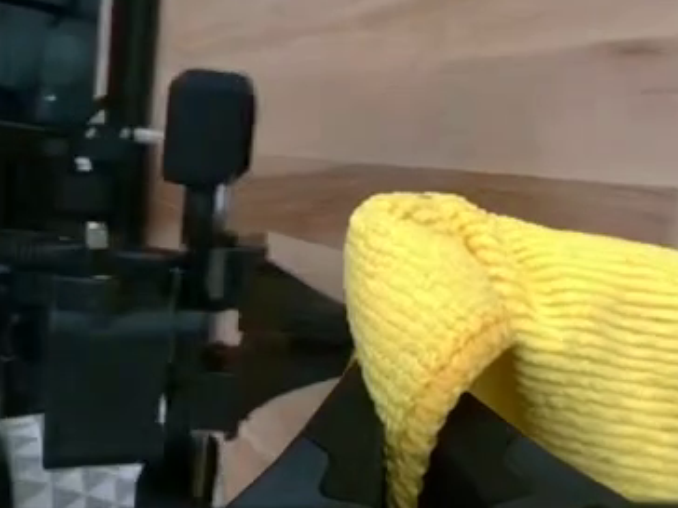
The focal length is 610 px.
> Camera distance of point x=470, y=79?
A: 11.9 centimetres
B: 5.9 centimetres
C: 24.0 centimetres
C
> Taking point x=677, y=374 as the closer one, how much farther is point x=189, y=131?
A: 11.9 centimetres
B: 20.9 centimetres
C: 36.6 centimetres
A
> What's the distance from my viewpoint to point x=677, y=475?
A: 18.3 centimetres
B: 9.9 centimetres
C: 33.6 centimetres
B
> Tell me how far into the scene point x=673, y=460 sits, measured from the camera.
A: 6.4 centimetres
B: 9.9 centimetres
B
